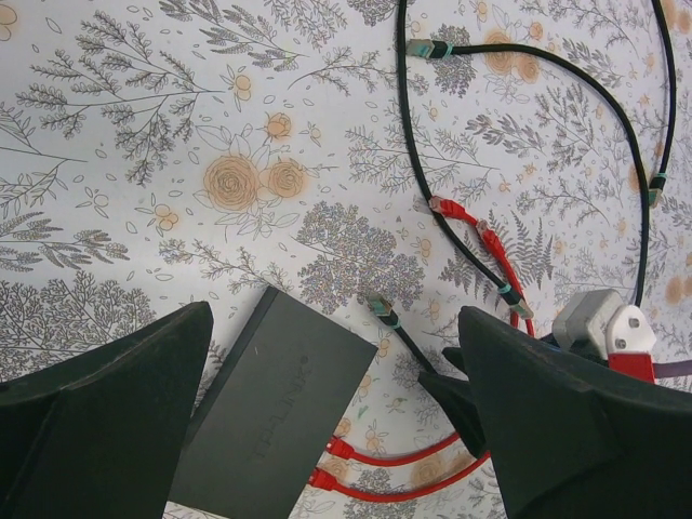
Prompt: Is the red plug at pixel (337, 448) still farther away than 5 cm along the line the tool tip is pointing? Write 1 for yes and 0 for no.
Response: 0

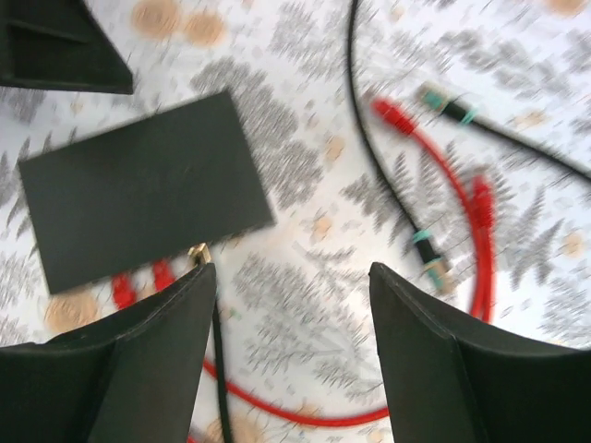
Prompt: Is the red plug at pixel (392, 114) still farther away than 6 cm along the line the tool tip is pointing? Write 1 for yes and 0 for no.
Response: 1

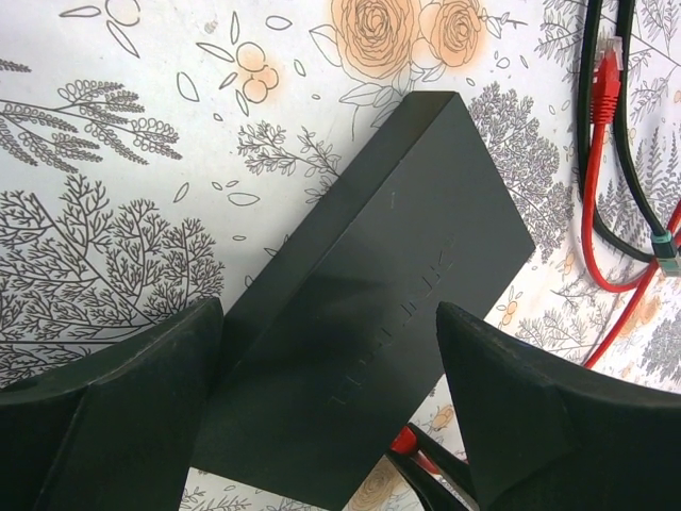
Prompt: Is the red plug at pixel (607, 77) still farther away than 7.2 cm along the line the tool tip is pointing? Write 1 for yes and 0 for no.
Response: 1

